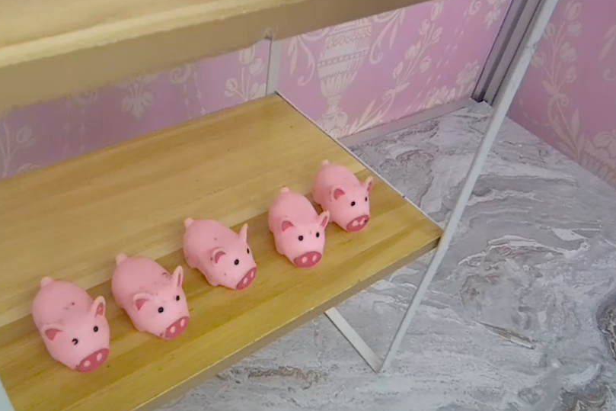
Would you mind estimating how wide the pink pig at column 68, row 316 is? A rough figure will do. 41 mm
Quick one: depth of the pink pig at column 68, row 316? A rough figure will do. 254 mm
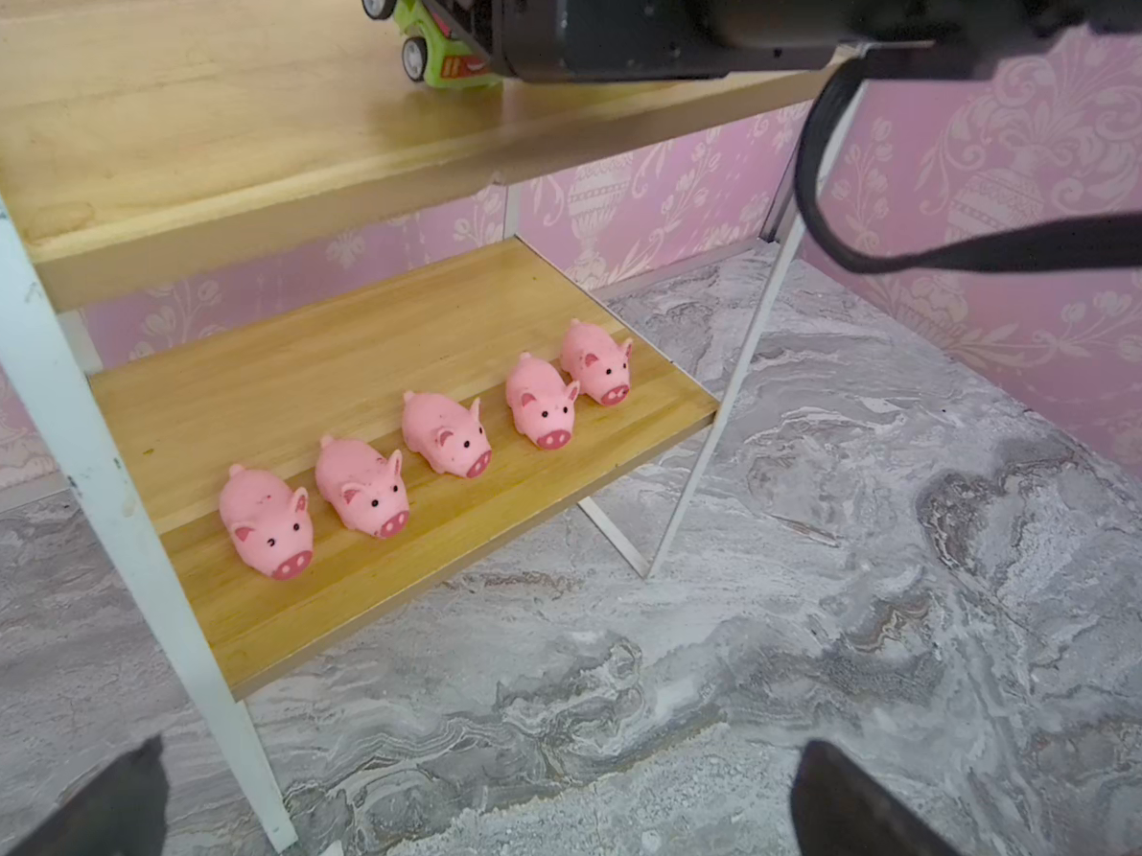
Quick one: depth of the pink pig at column 266, row 518? A rough figure will do. 262 mm
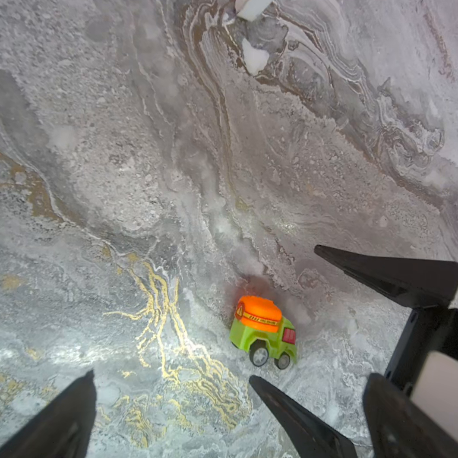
Quick one: depth of the orange-green truck at column 263, row 333? A rough figure will do. 194 mm
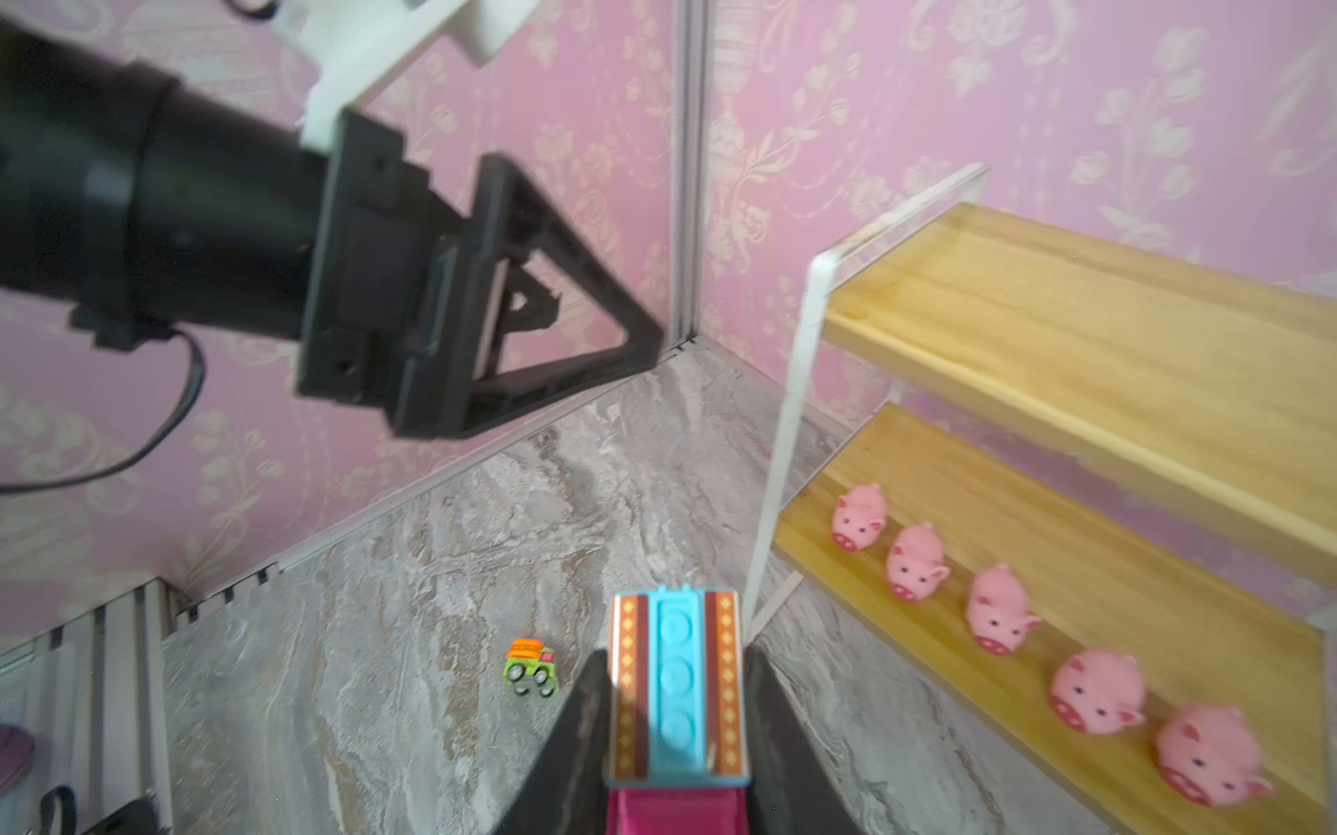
Quick one: depth of the small orange-and-green plastic toy truck at column 531, row 665? A rough figure will do. 406 mm
